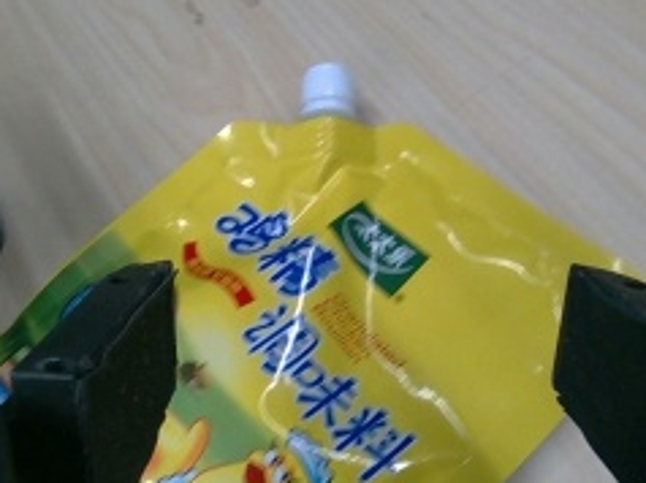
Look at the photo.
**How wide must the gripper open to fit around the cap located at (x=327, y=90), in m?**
about 0.019 m

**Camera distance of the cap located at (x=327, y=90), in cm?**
about 21.6 cm

